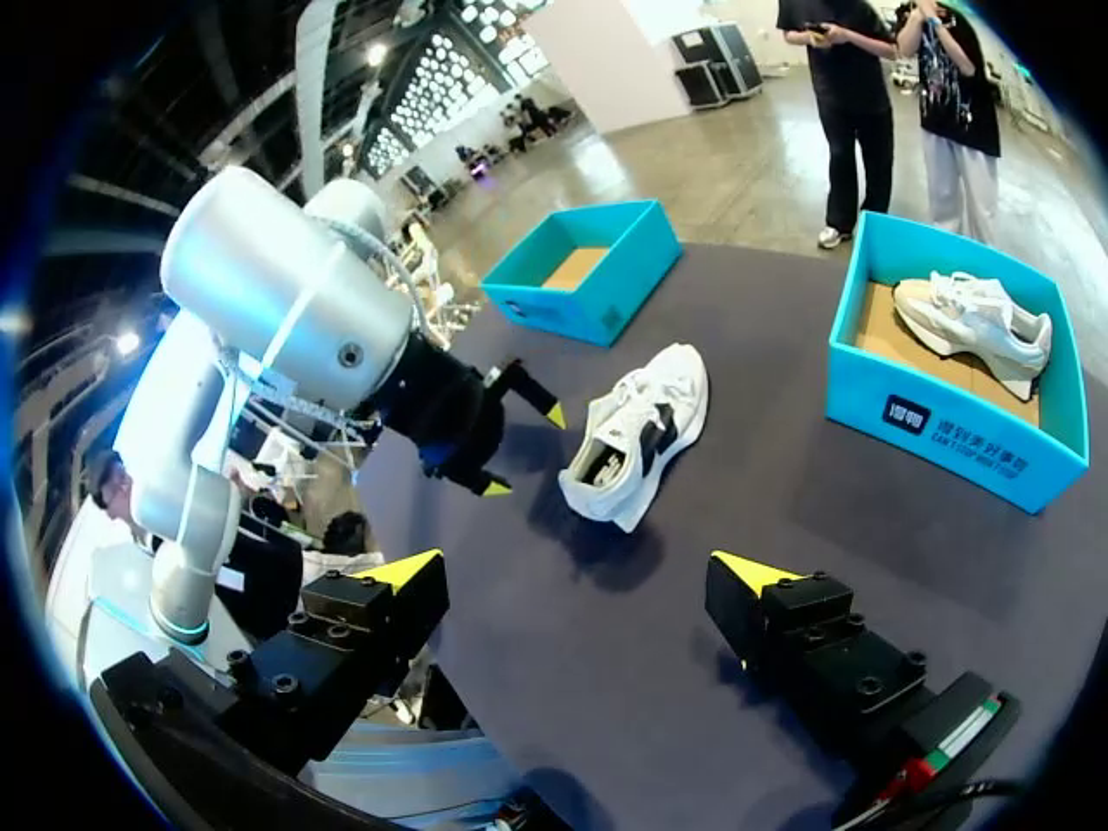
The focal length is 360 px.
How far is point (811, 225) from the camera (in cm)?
159.4
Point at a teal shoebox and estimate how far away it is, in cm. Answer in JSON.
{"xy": [560, 276], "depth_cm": 91.4}
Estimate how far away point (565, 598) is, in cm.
46.2
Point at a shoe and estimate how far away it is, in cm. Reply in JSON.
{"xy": [651, 416], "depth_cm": 44.6}
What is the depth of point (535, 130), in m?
5.403
